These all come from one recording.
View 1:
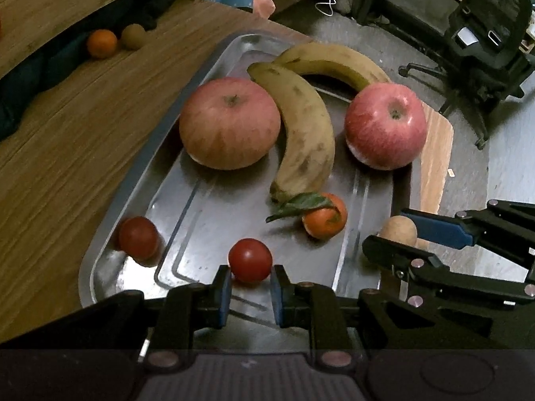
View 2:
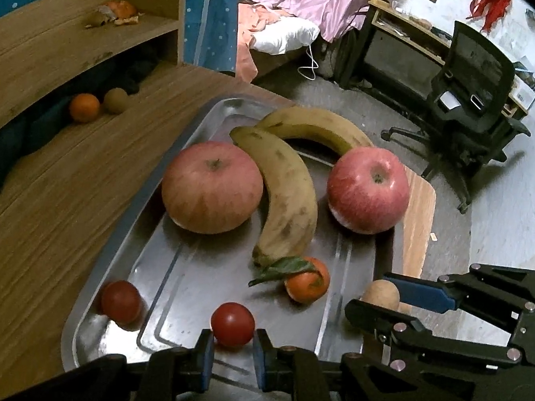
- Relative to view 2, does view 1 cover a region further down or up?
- down
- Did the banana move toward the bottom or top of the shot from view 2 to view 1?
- top
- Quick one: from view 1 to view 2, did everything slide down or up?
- down
